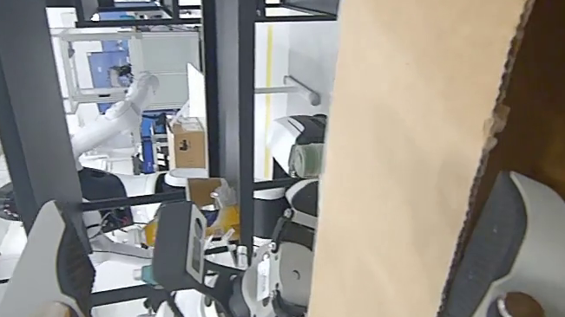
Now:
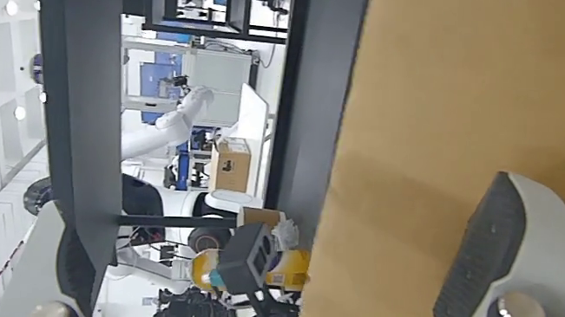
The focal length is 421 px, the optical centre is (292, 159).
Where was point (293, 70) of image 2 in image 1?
[212, 50]
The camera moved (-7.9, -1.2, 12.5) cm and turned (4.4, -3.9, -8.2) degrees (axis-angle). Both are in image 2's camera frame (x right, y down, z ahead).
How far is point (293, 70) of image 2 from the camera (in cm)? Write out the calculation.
Same point in image 1: (212, 50)
Lens distortion: small
Without the rotation = (212, 50) rotated by (-4.4, 3.9, 8.2) degrees = (256, 77)
Shift in x = 256 - 293 = -37 px
Pixels from centre = 256 - 292 = -36 px
Depth = (focal length * move right - pixels from centre * move ahead) / shift = (421 * (-7.9) - (-36) * 12.5) / (-37) = (-3325.9 - (-450)) / (-37) = -2875.9 / (-37) = 77.7 cm
